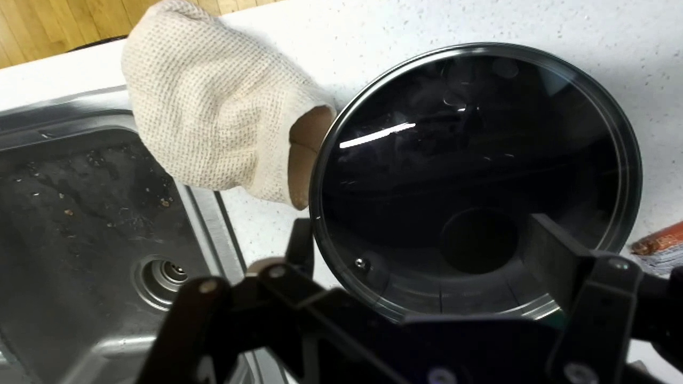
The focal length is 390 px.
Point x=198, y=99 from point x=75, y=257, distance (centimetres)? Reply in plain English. distance from point x=198, y=99 to point x=75, y=257 is roughly 51.0 centimetres
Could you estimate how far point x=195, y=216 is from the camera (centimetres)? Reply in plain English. Point x=195, y=216 has a depth from the camera of 45.2 centimetres.
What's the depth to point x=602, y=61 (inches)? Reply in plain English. Point x=602, y=61 appears at a camera distance of 13.5 inches.
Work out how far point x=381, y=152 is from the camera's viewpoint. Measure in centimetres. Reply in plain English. In camera coordinates, point x=381, y=152 has a depth of 36.7 centimetres.
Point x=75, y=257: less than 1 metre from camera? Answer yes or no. Yes
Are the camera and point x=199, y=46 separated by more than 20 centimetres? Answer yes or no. Yes
